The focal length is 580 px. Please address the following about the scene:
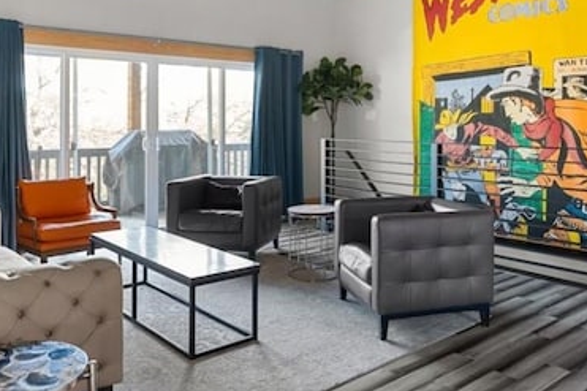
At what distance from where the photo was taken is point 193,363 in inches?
121

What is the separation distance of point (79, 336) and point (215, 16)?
502cm

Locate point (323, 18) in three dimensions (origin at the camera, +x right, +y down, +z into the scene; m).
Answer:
(0.41, -2.38, 7.57)

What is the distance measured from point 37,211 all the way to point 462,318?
3.57 metres

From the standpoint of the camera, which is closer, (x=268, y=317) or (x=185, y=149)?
(x=268, y=317)

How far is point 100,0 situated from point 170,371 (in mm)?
4211

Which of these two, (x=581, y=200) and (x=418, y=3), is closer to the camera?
(x=581, y=200)

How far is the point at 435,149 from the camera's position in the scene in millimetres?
5716

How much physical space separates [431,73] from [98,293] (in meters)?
4.99

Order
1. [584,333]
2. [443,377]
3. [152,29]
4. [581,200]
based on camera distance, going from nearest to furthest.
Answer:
[443,377], [584,333], [581,200], [152,29]

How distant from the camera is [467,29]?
596cm

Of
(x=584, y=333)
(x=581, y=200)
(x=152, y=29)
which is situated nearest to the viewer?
(x=584, y=333)

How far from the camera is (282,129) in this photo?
7178mm

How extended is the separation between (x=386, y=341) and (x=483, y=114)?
3386 millimetres

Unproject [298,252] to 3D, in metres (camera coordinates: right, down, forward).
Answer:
(0.05, 0.53, 5.50)

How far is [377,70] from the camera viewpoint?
283 inches

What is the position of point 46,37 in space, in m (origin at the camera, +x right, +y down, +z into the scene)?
(-2.34, -1.51, 5.51)

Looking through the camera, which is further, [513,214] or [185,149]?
[185,149]

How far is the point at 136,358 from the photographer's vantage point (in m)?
3.16

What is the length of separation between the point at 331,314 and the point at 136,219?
351cm

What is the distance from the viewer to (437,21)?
20.6 ft

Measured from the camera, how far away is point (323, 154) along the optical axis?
6.70 m

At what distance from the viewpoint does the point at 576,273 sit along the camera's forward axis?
4627 millimetres
